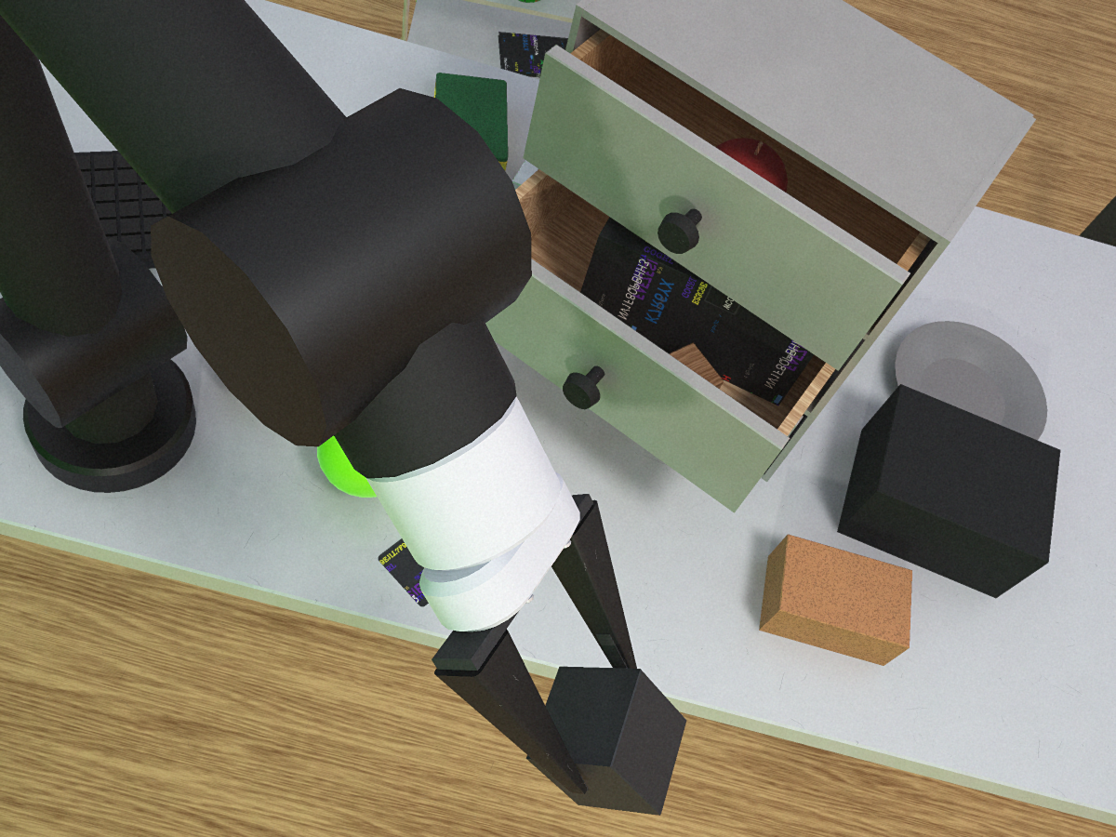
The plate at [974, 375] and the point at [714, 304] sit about 390mm from each other.
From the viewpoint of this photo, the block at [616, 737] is 444mm away.
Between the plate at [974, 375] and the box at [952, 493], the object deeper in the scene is the plate.
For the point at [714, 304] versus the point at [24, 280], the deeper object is the point at [714, 304].
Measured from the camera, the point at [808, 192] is 787mm away.
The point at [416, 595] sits 798mm from the camera.
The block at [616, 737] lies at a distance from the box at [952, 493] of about 500mm.
